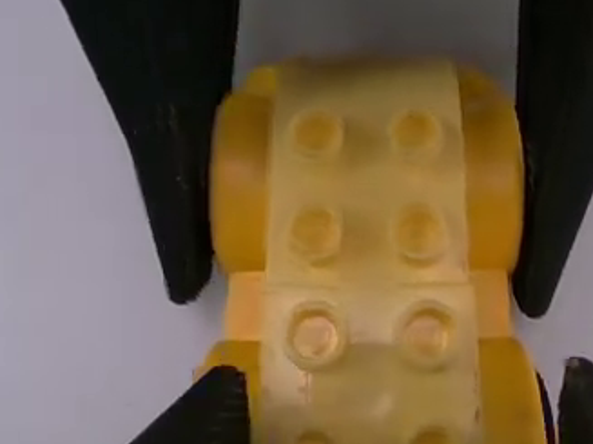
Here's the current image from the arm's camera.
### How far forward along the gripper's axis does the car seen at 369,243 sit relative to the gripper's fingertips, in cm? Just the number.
2.2

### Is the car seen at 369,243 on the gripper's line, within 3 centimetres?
yes

